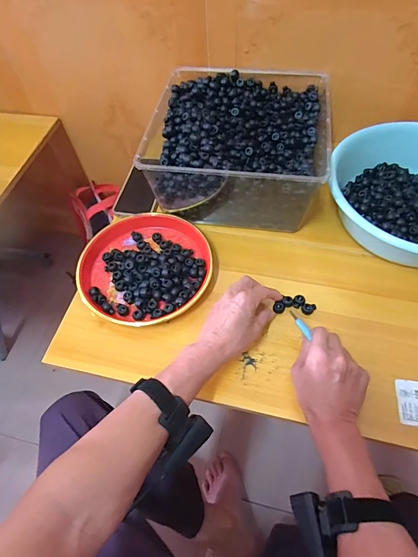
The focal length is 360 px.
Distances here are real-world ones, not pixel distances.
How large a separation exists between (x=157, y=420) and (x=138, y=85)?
686mm

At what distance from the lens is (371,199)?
604mm

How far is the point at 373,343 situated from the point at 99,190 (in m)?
0.79

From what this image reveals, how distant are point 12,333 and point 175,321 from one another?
730 millimetres

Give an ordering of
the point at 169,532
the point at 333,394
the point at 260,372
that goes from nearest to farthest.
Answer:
the point at 333,394
the point at 260,372
the point at 169,532

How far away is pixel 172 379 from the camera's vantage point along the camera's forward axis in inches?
16.09

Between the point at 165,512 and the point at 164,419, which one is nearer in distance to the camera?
the point at 164,419

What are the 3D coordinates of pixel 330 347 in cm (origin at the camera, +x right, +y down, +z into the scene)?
(15.6, 8.9, 45.8)

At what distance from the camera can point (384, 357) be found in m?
0.51

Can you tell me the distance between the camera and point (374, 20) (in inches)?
21.78

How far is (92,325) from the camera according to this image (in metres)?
0.56

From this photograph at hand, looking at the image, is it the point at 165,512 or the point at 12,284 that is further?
the point at 12,284

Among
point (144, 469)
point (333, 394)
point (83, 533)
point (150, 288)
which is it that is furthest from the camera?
point (150, 288)

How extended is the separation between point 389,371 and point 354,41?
524mm

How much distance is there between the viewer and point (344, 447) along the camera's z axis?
15.70 inches

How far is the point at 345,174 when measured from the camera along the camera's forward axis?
2.087ft

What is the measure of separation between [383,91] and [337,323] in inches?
16.32

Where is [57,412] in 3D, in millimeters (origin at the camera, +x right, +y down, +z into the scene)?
(-266, 235, 626)

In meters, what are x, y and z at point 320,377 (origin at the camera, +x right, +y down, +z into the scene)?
(0.138, 0.122, 0.438)

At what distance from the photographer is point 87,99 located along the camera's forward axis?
2.556ft

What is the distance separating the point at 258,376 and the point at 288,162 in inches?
14.79

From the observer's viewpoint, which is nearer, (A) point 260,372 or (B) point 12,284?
(A) point 260,372

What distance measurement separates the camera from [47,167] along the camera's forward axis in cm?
97.8
